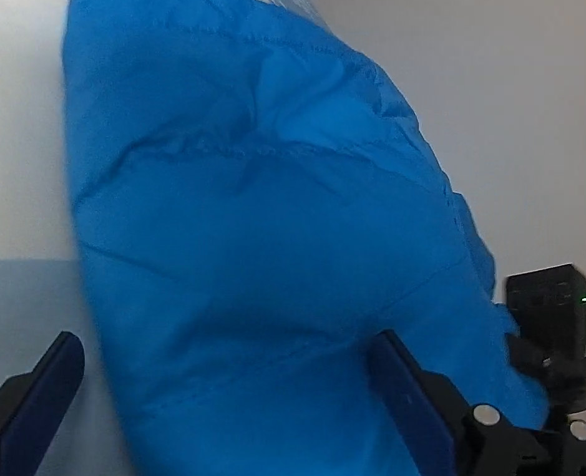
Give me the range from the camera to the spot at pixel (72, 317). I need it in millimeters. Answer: About 112 millimeters
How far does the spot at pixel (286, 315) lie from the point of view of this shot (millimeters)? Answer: About 112 millimeters
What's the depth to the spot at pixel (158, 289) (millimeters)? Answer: About 104 millimeters
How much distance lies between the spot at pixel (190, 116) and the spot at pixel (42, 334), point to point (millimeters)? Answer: About 92 millimeters
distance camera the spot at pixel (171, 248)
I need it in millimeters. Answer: About 108 millimeters
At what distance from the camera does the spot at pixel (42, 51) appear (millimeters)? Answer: About 140 millimeters
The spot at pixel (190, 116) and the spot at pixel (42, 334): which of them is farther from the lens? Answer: The spot at pixel (190, 116)
